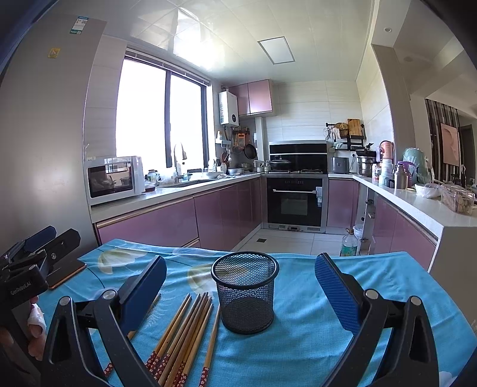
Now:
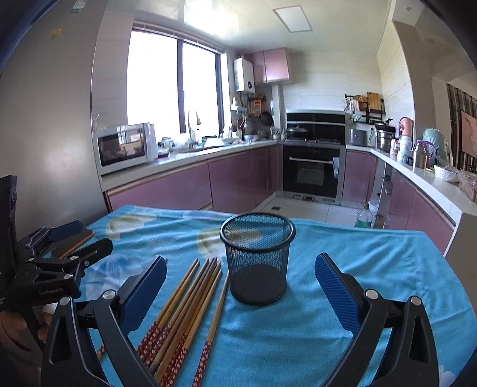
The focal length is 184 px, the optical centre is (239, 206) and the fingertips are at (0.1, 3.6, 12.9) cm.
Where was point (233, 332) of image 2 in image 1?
[228, 358]
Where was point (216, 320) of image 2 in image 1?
[211, 348]
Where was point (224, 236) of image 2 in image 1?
[215, 274]
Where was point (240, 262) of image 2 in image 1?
[230, 296]
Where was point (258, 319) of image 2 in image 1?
[249, 345]
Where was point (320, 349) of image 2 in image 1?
[309, 368]
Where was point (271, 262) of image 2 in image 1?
[259, 295]
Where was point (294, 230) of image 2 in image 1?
[278, 266]
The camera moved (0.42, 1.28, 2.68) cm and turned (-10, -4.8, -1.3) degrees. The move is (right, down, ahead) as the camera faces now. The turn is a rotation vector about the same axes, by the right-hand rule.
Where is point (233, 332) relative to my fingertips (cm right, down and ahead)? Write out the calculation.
In image 1: (228, 358)
Lens distortion: too large to triangulate
Depth by eye ≈ 17.7 cm
Right of the camera ≈ -0.6 cm
Down from the camera ≈ 14.7 cm
From the fingertips = (right, down, depth) - fingertips = (-0.6, 14.7, 17.7) - (0.1, 3.6, 12.9) = (-0.7, 11.1, 4.8) cm
Between the fingers? no
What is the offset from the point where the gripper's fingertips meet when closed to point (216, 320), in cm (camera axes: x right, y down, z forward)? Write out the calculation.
In image 1: (211, 348)
Lens distortion: too large to triangulate
Depth by eye ≈ 19.2 cm
Right of the camera ≈ -2.8 cm
Down from the camera ≈ 14.0 cm
From the fingertips = (right, down, depth) - fingertips = (-2.8, 14.0, 19.2) - (0.1, 3.6, 12.9) = (-2.9, 10.4, 6.3) cm
Between the fingers? no
